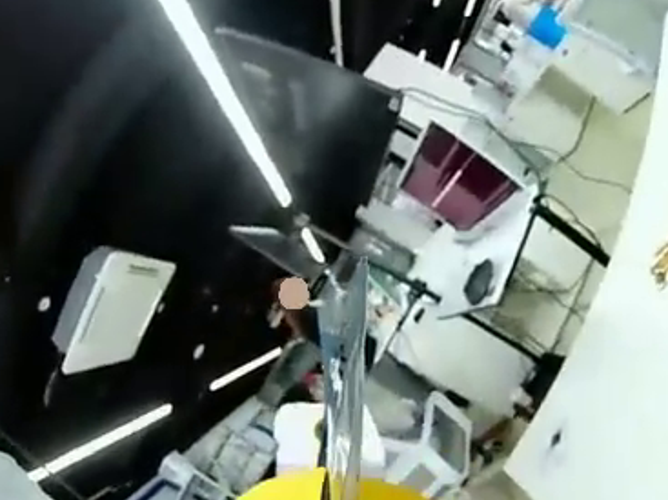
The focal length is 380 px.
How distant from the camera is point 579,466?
1.005 ft

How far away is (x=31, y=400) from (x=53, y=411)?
35.1 cm

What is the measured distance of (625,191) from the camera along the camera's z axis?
1829mm

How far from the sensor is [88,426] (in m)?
2.98

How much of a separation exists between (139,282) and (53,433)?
179.1 centimetres

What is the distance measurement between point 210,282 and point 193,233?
0.89 meters

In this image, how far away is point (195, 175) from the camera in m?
2.96

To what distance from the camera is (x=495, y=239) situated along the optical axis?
75.0 centimetres

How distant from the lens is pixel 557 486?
0.32 meters

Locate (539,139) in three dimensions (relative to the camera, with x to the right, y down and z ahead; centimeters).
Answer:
(191.7, -110.0, 316.4)

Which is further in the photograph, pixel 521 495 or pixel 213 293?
pixel 213 293

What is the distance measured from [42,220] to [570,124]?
13.896 feet

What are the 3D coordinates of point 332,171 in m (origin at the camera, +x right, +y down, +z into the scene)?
(-0.005, -0.210, 1.019)

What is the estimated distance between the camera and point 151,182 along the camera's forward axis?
252.8 cm

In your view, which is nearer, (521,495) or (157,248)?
(521,495)

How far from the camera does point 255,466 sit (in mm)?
4664

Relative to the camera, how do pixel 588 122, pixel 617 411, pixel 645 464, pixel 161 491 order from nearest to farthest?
pixel 645 464 < pixel 617 411 < pixel 588 122 < pixel 161 491

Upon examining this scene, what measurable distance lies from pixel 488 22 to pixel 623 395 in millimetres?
5908

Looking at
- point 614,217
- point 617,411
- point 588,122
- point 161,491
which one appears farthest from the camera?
point 161,491

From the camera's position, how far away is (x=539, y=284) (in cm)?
190.3

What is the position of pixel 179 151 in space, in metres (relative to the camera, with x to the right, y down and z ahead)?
(-1.129, -0.750, 2.620)

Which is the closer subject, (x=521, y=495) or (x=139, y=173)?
(x=521, y=495)

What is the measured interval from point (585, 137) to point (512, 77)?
2.960 ft
